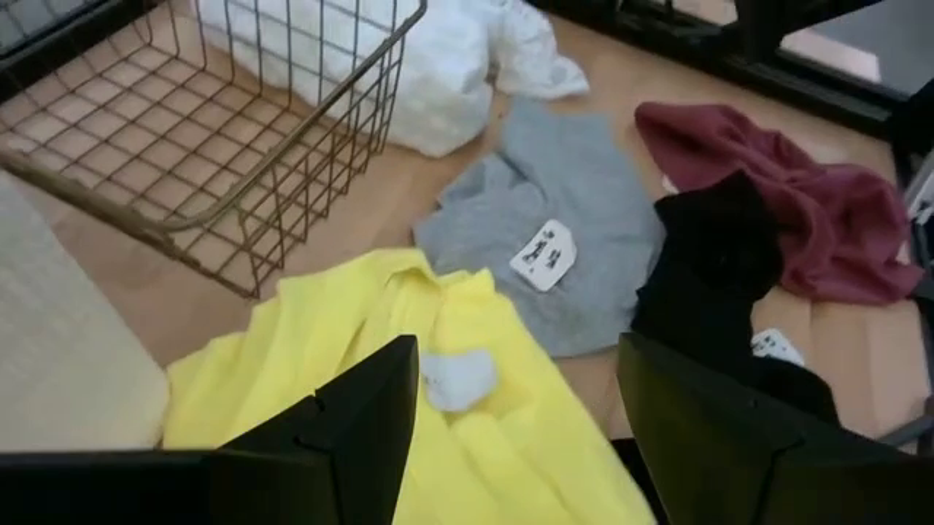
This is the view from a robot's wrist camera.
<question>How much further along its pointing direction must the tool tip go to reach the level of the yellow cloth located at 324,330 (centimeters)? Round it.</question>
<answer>13cm</answer>
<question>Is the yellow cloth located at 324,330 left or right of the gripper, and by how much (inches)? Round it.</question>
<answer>4in left</answer>
